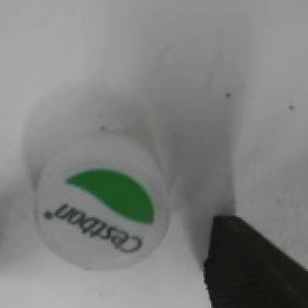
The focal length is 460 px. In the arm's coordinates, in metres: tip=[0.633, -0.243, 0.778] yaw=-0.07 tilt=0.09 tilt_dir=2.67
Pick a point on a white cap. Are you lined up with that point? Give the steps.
White cap: pixel (101, 201)
Spot straight below the gripper: (93, 255)
Error right in the image ≈ 0.003 m
Error up in the image ≈ 0.028 m
Image right, in the arm's axes = (cos(yaw), sin(yaw)) = (cos(-0.07), sin(-0.07)) = (0.998, -0.070)
Image up, in the arm's axes = (-sin(yaw), cos(yaw)) = (0.070, 0.998)
Move = error right × image right + error up × image up = 0.003 × (0.998, -0.070) + 0.028 × (0.070, 0.998) = (0.005, 0.028) m
New position = tip + move = (0.633, -0.243) + (0.005, 0.028) = (0.638, -0.215) m
Length of the move = √(0.005² + 0.028²) = 0.028 m
Lined up (within 0.02 m)? 0.028 ≥ 0.02, so no
